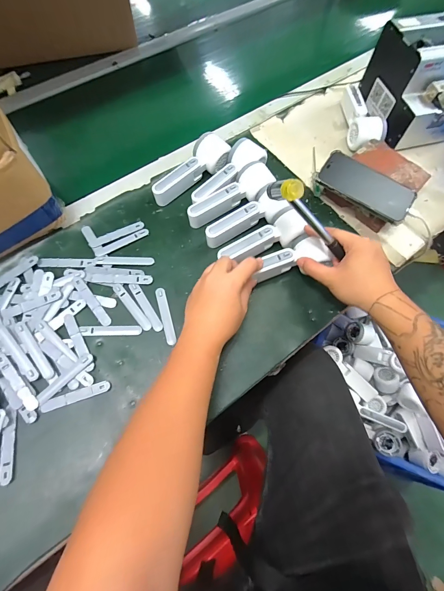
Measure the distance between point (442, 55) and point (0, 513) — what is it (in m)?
0.939

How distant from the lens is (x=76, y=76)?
0.707m

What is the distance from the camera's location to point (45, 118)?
106.3 centimetres

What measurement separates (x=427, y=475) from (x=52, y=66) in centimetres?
131.6

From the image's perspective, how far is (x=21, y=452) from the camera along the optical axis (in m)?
0.381

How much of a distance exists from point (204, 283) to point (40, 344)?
25.5cm

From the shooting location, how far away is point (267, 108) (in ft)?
2.098

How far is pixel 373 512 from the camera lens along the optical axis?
0.398 m

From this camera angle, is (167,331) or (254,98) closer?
(167,331)

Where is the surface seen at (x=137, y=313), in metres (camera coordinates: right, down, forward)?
(-0.132, 0.028, 0.459)

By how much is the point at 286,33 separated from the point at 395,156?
1550 millimetres

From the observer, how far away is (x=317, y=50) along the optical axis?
5.097 ft

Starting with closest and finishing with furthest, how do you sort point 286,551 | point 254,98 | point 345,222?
point 286,551
point 345,222
point 254,98

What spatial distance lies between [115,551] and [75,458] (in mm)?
231

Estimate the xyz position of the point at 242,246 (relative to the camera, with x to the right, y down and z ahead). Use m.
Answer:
(0.032, -0.079, 0.468)

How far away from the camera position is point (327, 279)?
418 mm

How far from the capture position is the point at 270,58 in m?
1.725

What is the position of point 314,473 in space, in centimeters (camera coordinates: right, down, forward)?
(14.0, 26.9, 44.3)

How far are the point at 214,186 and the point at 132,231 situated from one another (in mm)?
162

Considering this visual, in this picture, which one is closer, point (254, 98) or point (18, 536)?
point (18, 536)

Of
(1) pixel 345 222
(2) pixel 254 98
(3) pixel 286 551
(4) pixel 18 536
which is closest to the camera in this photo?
(4) pixel 18 536

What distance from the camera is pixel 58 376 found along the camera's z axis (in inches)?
16.38

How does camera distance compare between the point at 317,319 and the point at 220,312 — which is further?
the point at 317,319
